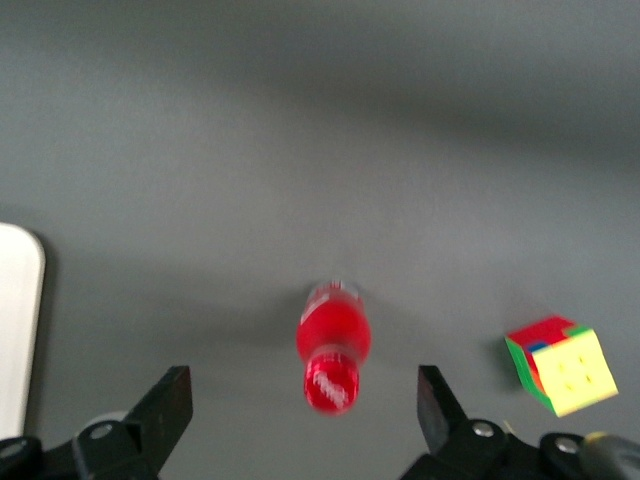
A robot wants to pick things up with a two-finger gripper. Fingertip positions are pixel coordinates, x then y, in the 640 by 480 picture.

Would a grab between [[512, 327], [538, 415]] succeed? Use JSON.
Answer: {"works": true}

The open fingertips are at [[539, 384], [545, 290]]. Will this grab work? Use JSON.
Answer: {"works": false, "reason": "finger_hits_object"}

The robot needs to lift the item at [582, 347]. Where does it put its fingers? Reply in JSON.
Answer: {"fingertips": [[523, 324], [547, 410]]}

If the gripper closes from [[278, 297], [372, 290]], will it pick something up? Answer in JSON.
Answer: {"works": false, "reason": "misses"}

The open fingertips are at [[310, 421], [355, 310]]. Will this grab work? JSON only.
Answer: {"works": true}

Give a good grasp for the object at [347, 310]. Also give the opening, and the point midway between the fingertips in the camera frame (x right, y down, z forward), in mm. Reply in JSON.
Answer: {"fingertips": [[284, 358], [378, 348]], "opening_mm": 55, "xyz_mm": [4, 66, 225]}

